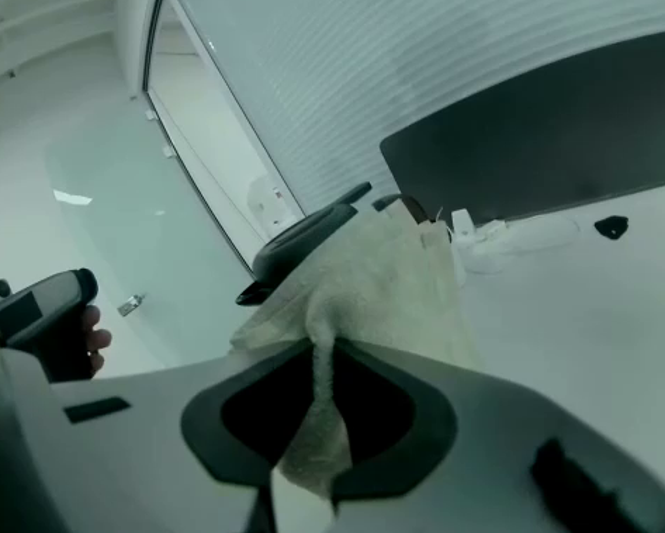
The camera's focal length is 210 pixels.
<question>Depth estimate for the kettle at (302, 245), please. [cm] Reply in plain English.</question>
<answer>Measured from the camera, the kettle at (302, 245) is 13.8 cm away.</answer>
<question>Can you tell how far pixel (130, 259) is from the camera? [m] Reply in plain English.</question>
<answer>Pixel (130, 259) appears at a camera distance of 1.022 m.</answer>
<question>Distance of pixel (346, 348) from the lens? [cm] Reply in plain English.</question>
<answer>Pixel (346, 348) appears at a camera distance of 10.2 cm.</answer>
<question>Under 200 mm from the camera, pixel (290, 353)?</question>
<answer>yes</answer>
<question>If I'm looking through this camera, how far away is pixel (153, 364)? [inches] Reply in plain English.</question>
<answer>The distance from the camera to pixel (153, 364) is 42.5 in.</answer>
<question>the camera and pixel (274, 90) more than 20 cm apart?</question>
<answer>yes</answer>
